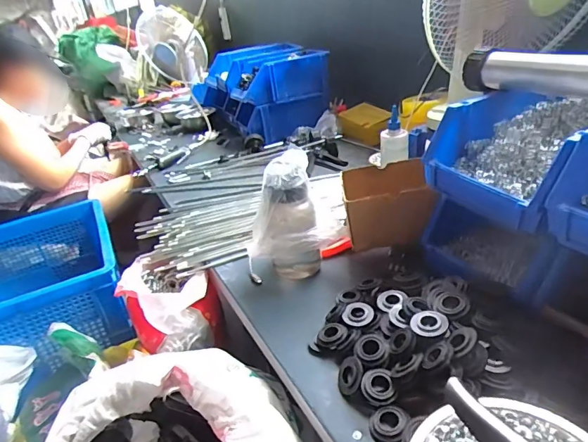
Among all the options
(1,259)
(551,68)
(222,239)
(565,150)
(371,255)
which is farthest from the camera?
(1,259)

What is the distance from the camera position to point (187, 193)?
4.444 ft

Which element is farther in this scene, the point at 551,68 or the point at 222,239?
the point at 222,239

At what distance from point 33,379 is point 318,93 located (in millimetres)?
1252

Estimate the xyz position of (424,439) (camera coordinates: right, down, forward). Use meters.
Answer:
(0.127, 0.213, 0.418)

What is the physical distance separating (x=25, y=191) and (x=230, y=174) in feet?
2.549

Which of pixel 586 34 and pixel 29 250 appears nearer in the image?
pixel 586 34

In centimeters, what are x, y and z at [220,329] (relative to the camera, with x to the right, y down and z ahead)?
(-16.1, 23.7, 93.9)

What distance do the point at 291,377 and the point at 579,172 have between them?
439 mm

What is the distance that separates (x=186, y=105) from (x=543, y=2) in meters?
1.765

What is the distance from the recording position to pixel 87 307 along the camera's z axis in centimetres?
109.2

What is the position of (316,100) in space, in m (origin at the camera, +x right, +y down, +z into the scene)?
(0.083, -0.449, 1.600)

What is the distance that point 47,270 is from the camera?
1.538 meters

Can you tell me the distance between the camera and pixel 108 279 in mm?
1092

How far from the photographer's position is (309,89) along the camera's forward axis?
158.9cm

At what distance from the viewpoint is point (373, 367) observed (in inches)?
21.73

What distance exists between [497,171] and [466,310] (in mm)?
195

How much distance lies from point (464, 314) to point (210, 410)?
0.352m

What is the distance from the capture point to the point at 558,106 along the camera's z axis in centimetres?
58.5

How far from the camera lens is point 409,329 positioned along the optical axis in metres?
0.564

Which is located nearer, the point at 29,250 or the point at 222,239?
the point at 222,239

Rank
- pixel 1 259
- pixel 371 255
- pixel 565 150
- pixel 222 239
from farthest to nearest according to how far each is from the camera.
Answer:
pixel 1 259
pixel 222 239
pixel 371 255
pixel 565 150

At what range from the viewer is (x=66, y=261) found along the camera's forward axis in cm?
158.4
